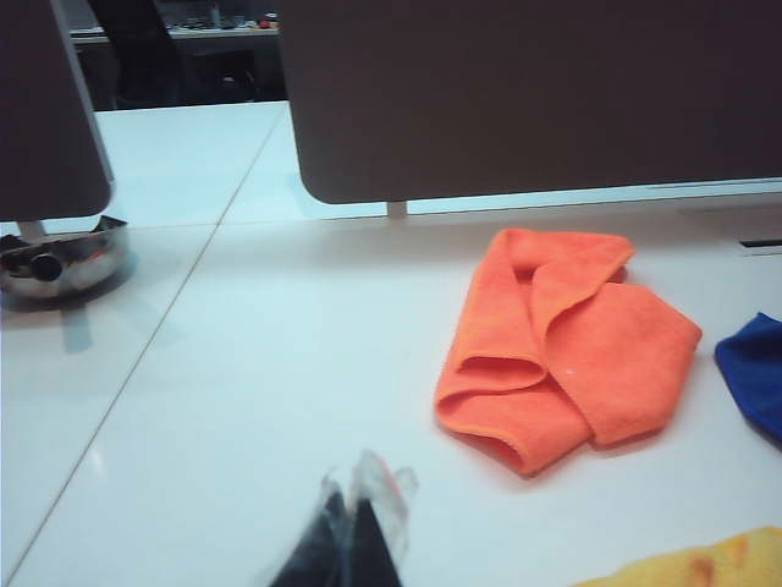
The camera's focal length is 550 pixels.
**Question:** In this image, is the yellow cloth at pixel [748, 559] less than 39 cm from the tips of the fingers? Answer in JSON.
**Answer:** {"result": true}

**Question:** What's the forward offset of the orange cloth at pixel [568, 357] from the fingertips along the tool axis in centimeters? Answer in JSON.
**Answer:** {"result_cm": 23.2}

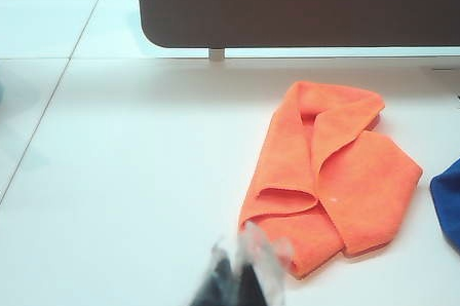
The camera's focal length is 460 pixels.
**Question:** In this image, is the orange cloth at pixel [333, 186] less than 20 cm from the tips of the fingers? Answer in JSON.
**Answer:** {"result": false}

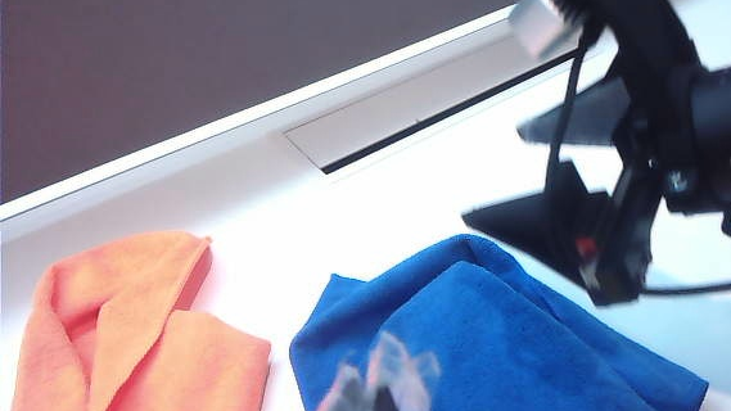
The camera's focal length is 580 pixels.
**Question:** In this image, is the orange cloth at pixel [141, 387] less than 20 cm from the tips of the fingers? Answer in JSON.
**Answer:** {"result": false}

